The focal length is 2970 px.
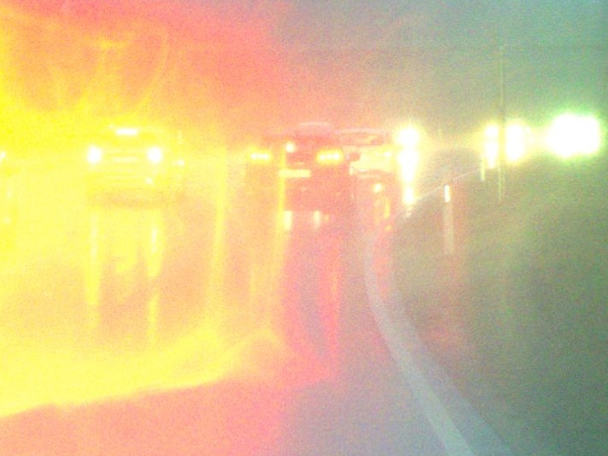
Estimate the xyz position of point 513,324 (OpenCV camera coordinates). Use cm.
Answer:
(180, 82, 2558)

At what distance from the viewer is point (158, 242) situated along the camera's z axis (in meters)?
59.7

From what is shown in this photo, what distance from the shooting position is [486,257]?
35105mm

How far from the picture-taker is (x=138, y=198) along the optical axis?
5949 cm

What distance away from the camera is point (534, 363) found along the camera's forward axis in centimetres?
2096

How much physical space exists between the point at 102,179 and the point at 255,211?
12673 mm

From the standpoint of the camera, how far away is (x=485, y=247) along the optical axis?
35.0m

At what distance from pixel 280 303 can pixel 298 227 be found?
1.23 meters

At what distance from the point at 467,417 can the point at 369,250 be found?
30.4 m

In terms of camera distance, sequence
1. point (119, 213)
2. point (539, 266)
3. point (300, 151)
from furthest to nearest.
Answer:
point (119, 213)
point (300, 151)
point (539, 266)

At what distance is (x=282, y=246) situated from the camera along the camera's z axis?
47.2 m

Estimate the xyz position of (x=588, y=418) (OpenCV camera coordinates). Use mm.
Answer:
(1656, 1101, 17357)

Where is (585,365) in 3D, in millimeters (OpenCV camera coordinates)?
(1993, 964, 21112)

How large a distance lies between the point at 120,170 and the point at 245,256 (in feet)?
41.5

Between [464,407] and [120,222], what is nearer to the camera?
[464,407]

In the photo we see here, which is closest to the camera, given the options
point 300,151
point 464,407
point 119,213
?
point 464,407

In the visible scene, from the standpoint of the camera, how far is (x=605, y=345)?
22.0 metres

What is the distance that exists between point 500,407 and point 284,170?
28694 millimetres

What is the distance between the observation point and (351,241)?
47.3 m

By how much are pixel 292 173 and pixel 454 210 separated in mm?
12351

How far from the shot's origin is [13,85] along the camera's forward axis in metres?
75.1

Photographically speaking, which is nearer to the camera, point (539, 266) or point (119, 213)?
point (539, 266)
